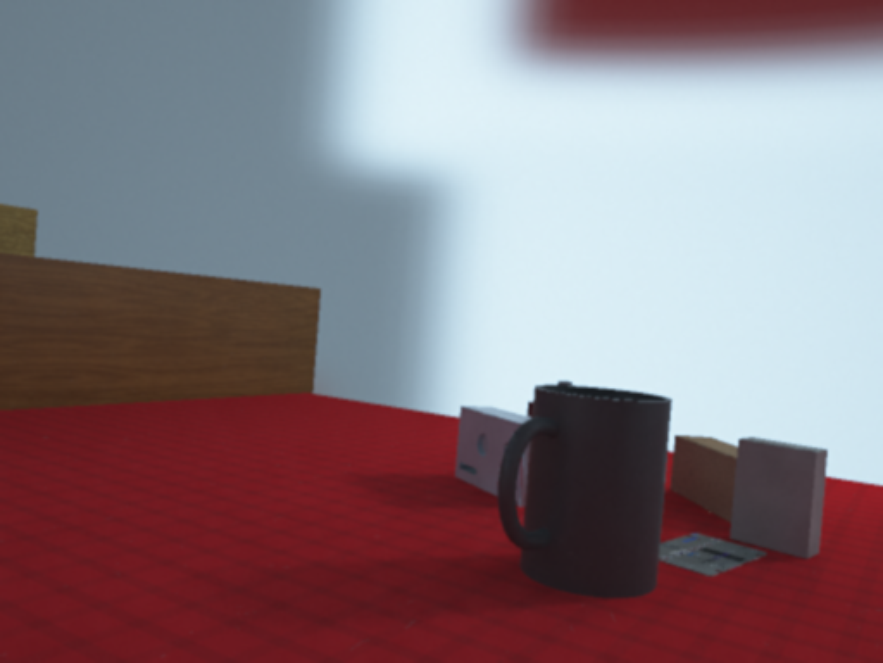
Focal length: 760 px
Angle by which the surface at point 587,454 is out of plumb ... 0 degrees
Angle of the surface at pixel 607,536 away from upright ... 0 degrees
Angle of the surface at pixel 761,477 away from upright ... 0 degrees
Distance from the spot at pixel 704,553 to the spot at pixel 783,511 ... 0.068 metres
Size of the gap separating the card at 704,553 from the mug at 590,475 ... 0.023 metres
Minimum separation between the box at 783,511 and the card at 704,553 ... 0.011 metres
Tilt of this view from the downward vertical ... 89 degrees
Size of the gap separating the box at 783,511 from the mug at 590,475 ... 0.121 metres
